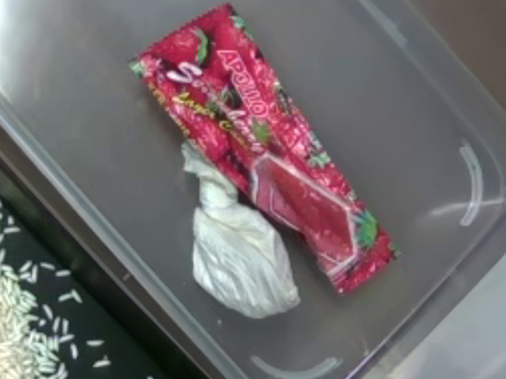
Q: Give an estimate of the overall length of the red snack wrapper. No need to be exact.
A: I'd guess 13 cm.
